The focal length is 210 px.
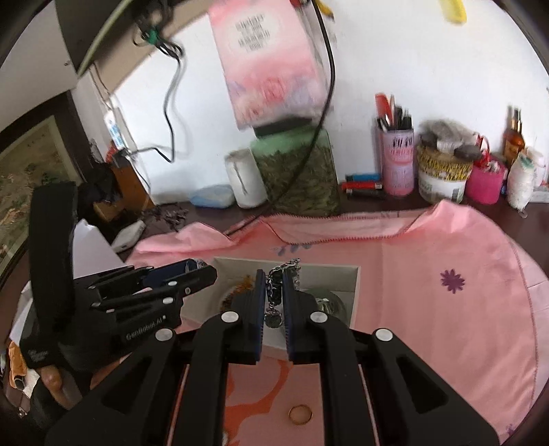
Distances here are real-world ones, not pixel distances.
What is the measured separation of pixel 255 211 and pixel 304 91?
0.870 ft

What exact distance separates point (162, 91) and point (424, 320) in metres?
0.645

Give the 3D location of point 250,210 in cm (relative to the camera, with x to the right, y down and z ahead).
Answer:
(-4.5, -2.9, 44.1)

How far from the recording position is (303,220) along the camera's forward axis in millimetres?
316

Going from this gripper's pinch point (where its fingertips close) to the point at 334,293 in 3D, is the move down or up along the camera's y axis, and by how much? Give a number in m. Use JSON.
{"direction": "down", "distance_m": 0.041}

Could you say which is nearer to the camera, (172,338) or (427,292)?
(172,338)

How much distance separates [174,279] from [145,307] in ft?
0.148

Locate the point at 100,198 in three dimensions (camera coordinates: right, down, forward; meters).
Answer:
(-1.998, -0.305, 1.835)

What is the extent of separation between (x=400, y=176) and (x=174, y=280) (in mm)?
349

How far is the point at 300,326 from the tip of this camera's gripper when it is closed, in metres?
0.057

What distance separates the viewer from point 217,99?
376 millimetres

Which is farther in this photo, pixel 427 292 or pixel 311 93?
pixel 311 93

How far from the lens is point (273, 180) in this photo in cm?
30.3

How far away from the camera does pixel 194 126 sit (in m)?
0.436

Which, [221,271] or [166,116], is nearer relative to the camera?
[221,271]

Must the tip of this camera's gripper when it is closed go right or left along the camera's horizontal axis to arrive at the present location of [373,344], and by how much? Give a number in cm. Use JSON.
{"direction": "right", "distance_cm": 3.4}

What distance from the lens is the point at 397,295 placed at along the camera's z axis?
192mm

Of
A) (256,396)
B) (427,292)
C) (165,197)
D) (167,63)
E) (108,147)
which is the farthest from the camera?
(108,147)

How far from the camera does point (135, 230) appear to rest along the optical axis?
524mm

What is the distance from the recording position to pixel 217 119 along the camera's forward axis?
410 millimetres

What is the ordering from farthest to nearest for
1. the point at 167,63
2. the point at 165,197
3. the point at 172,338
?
the point at 165,197
the point at 167,63
the point at 172,338

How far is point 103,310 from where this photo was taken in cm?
9.6

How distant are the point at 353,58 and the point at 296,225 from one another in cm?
30.2

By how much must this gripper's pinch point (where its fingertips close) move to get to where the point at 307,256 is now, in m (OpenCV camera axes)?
(0.048, 0.008, 0.157)

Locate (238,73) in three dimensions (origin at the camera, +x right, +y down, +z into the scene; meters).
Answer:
(-0.047, -0.208, 0.233)

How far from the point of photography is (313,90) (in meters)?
0.213

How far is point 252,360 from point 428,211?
291 mm
